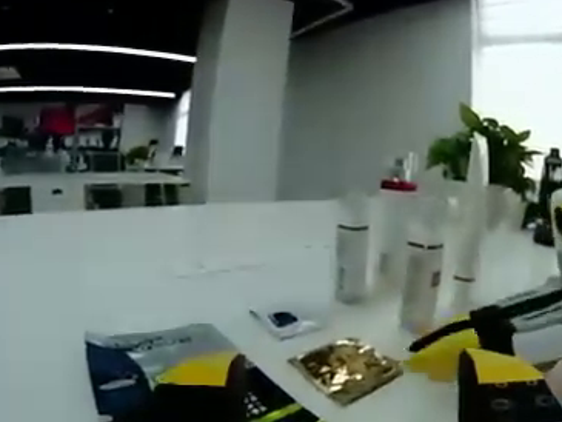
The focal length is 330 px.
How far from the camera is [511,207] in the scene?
31.44 inches

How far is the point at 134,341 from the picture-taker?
0.769 feet

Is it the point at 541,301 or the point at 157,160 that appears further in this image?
the point at 157,160

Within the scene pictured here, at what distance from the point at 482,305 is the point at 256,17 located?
9.799 ft

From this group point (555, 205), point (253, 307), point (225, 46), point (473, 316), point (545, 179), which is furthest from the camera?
point (225, 46)

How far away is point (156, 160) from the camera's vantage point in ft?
14.579

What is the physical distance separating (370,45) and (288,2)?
0.924 m

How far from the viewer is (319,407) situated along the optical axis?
6.92 inches

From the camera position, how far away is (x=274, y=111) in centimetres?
287.9

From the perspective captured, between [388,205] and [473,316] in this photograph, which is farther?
[388,205]

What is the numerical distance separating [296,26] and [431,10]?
1649mm

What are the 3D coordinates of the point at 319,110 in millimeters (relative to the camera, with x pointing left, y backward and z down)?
(-395, -3416, -1096)

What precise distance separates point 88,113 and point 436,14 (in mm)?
4963

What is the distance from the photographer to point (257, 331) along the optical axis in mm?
274

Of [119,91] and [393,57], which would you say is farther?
[119,91]

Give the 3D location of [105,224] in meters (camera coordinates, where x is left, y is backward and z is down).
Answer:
(0.407, -0.671, 0.030)

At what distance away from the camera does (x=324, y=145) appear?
336.7 cm

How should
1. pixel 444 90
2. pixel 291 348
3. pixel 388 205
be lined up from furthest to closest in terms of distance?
pixel 444 90
pixel 388 205
pixel 291 348

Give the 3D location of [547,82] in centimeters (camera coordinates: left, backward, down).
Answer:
(-177.5, -154.8, -90.7)

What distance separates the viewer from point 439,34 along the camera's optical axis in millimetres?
2198

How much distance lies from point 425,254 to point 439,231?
2.5cm

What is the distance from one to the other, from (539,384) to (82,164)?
4563 millimetres

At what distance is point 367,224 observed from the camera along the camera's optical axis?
335 mm
